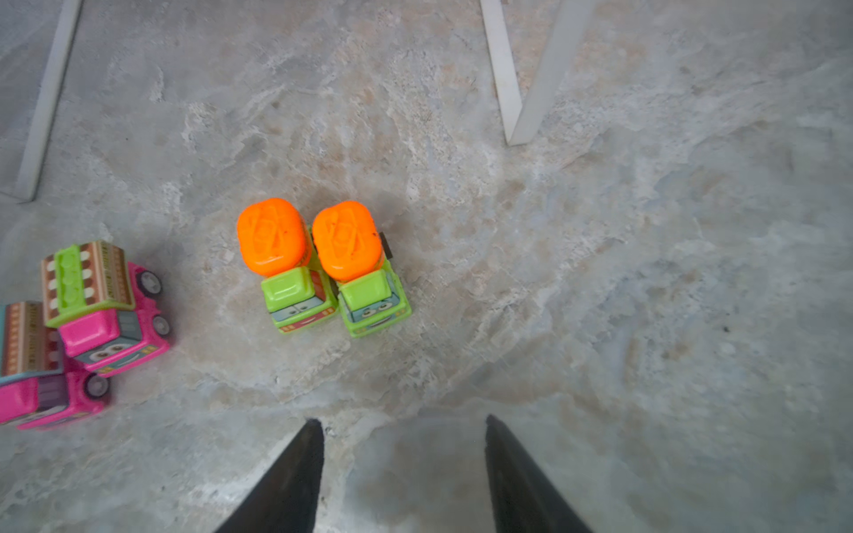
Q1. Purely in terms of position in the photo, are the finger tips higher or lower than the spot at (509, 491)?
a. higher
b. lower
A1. a

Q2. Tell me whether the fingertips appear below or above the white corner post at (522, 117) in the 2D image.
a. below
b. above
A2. a

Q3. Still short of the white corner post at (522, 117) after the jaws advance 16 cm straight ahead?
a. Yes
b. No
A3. b

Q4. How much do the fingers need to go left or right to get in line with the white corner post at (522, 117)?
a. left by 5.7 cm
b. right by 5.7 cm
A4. b

